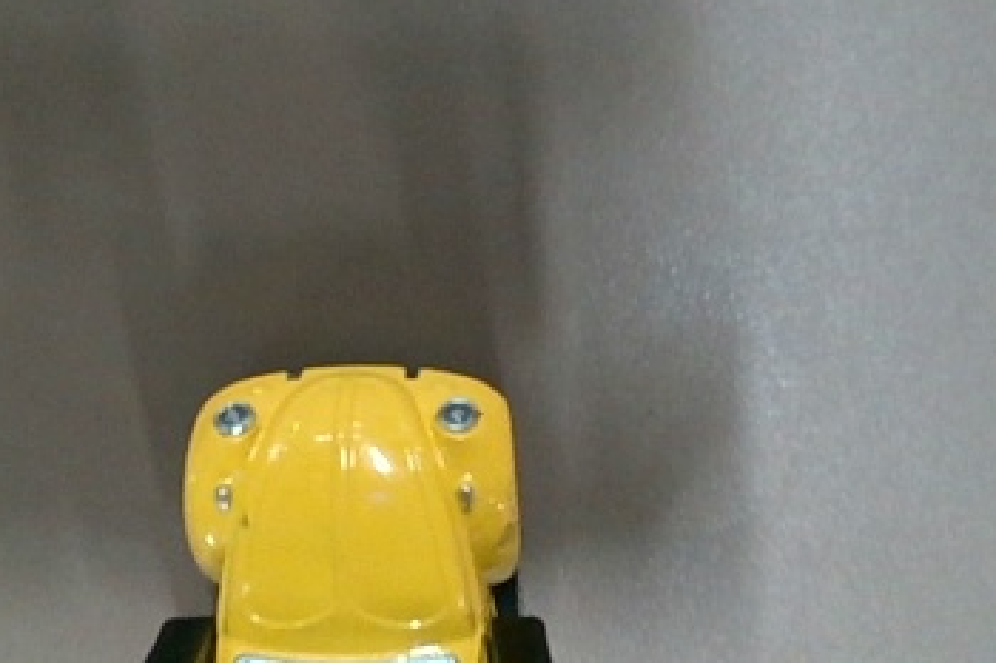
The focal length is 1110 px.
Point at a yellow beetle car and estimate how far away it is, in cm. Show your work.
Position in the image: (348, 507)
Edges: (217, 657), (488, 657)
Size in pixels = 488 − 217 = 271 px
True size ≈ 3.3 cm
Depth = focal length × true size ÷ size in pixels = 1110 × 3.3 ÷ 271 = 13.5 cm
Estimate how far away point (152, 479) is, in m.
0.171
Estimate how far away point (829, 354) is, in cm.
16.2
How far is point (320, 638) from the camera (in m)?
0.134
